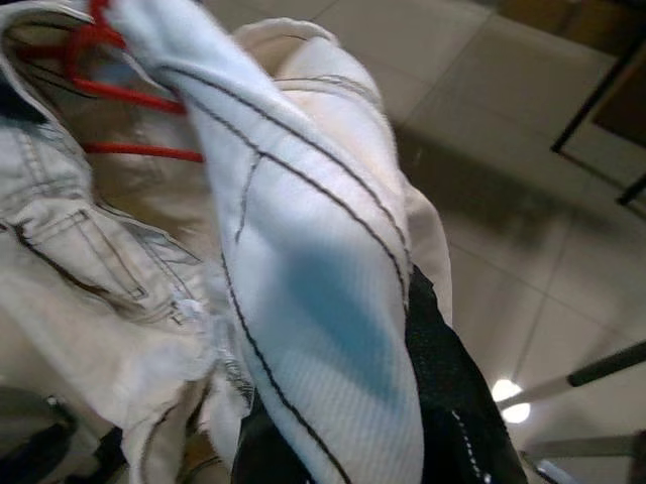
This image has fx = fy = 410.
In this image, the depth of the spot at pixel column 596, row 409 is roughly 0.847 m.
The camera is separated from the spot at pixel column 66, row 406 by 0.540 m.
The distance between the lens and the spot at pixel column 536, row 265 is 0.997 m.
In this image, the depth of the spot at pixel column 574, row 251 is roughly 1.016 m.
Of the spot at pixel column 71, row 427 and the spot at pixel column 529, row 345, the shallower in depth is the spot at pixel column 71, row 427.
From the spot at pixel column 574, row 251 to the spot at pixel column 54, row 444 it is 1.135 m.
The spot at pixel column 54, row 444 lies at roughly 0.490 m from the camera.
